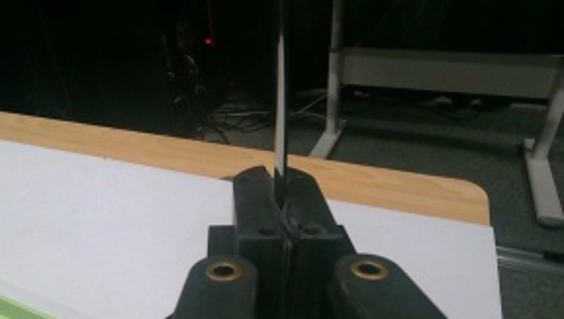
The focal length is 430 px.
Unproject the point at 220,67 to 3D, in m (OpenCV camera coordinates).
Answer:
(-0.308, -0.453, 2.097)

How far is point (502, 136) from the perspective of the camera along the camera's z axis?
1845 mm

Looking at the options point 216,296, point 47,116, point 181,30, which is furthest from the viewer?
point 181,30

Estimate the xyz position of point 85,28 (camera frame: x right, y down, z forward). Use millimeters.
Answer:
(-715, -478, 1492)

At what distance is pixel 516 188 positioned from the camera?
60.62 inches

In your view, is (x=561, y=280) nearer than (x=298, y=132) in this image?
Yes

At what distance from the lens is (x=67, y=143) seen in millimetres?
547

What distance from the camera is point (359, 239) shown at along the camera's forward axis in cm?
36.1

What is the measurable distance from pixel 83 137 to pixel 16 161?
0.10m

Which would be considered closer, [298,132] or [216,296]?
[216,296]

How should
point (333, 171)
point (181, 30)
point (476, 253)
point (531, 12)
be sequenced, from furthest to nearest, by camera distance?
point (181, 30)
point (531, 12)
point (333, 171)
point (476, 253)

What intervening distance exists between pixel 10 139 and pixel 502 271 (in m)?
1.23

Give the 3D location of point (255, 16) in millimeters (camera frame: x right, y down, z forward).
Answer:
(-121, -627, 1894)

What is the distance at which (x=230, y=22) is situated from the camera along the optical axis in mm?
1974

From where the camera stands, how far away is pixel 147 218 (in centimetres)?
38.5

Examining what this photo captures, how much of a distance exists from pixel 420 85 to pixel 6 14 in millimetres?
1420

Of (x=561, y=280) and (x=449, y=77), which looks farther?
(x=449, y=77)

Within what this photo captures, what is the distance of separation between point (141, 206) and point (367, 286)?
0.37 metres

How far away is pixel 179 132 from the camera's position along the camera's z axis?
6.096ft

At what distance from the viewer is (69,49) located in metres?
1.46

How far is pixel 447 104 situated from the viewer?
6.760ft

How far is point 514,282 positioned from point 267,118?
1195 mm

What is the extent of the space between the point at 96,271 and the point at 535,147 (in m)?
1.67
